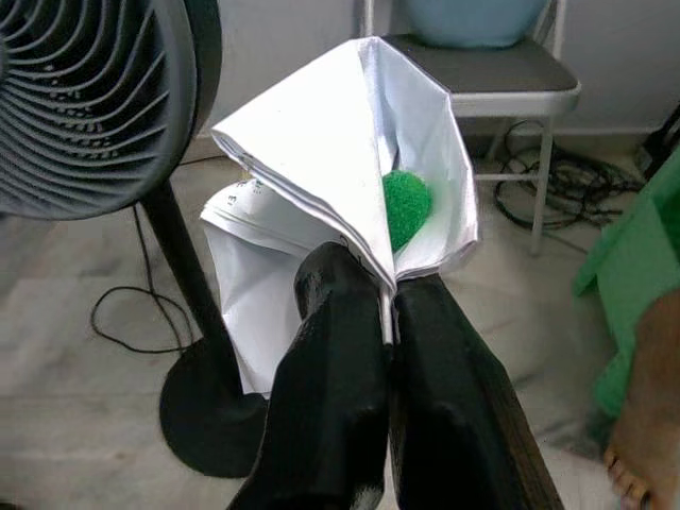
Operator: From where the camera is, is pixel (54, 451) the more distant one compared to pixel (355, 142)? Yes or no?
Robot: Yes
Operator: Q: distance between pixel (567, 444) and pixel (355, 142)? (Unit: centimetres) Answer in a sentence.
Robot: The distance from pixel (567, 444) to pixel (355, 142) is 81.5 centimetres.
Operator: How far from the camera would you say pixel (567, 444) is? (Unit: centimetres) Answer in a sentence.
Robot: The estimated depth of pixel (567, 444) from the camera is 72.5 centimetres.
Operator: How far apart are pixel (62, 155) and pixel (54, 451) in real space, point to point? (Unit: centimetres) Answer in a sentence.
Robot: As the crow flies, pixel (62, 155) to pixel (54, 451) is 71.2 centimetres.
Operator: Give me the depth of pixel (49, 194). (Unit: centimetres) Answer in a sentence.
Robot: The camera is separated from pixel (49, 194) by 31.1 centimetres.
